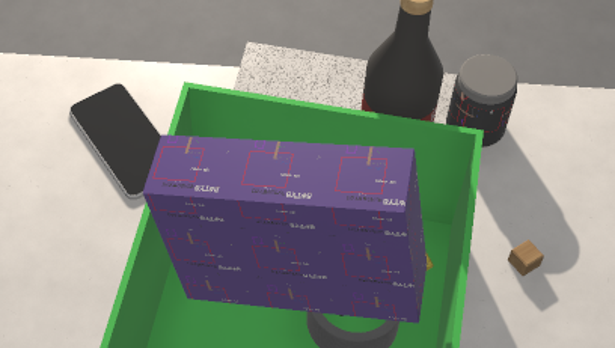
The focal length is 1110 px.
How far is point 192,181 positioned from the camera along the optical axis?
923 mm

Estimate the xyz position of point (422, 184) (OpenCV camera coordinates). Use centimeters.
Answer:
(12.0, 1.1, 118.3)

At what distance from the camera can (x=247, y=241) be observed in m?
0.95

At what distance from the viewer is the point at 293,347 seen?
1145mm

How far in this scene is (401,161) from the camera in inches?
35.68

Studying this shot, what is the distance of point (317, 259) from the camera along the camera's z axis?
3.141 ft

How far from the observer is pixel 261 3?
224.3cm

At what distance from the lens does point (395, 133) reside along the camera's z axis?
44.05 inches

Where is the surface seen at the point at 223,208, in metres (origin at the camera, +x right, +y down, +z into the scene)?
(-0.069, 0.029, 0.919)

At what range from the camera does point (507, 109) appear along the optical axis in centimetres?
124.6
